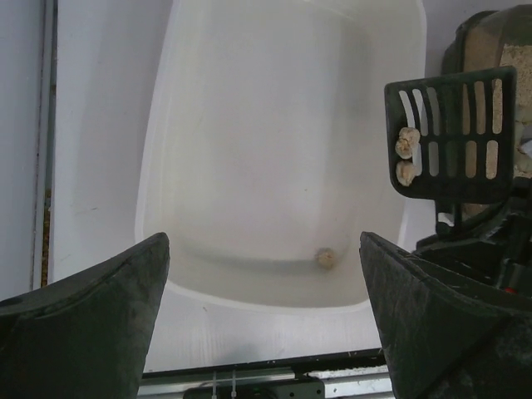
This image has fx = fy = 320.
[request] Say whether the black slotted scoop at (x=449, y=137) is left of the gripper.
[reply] No.
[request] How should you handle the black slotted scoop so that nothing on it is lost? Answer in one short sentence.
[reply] Keep it level and move it slowly so the clumps don't roll off.
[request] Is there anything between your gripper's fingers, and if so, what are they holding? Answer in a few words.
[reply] Nothing, the fingers are open.
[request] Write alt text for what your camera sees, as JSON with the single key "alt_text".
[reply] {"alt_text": "A white tray seen from above with one small pale clump inside, and a black slotted scoop holding more clumps at the right, with dark gripper fingers at the bottom corners."}
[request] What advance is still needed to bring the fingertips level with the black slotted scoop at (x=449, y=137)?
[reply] 5.6 inches.
